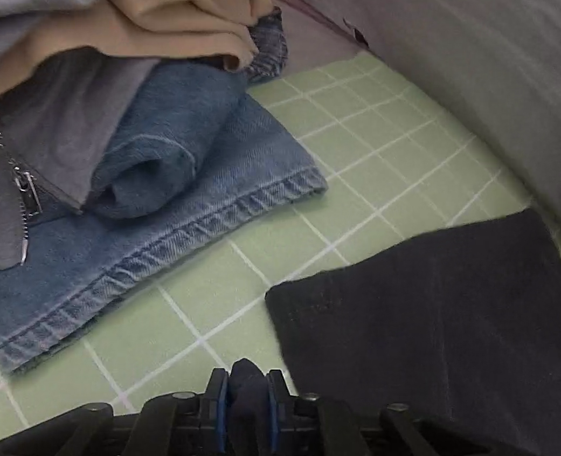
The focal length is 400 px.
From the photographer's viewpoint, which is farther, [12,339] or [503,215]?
[503,215]

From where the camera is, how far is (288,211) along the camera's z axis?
23.7 centimetres

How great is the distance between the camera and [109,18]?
156mm

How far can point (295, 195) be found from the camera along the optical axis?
0.23 meters

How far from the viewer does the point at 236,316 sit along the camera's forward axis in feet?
0.62

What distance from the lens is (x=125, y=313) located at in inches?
6.97

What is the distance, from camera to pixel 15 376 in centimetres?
14.4

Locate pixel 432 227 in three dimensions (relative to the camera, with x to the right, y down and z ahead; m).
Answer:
(0.105, -0.002, 0.260)

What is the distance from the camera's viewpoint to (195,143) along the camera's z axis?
0.19m

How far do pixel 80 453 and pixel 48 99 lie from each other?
0.573ft

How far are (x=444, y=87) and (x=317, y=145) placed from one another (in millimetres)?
156

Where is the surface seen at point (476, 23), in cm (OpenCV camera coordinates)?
(15.5, -16.4, 25.5)

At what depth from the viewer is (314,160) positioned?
269 millimetres

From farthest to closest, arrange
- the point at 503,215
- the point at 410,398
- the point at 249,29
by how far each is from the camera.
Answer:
1. the point at 249,29
2. the point at 503,215
3. the point at 410,398

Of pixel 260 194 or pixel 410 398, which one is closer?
pixel 410 398

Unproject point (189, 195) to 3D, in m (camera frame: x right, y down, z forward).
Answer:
(-0.046, -0.017, 0.200)

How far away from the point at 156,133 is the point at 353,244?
5.08 inches

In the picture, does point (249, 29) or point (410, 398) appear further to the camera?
point (249, 29)

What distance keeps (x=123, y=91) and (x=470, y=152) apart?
11.51 inches

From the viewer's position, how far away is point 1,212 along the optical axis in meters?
0.17

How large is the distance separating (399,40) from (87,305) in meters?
0.35

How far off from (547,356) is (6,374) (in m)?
0.32

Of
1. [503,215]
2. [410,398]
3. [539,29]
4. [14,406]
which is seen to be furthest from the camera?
[503,215]
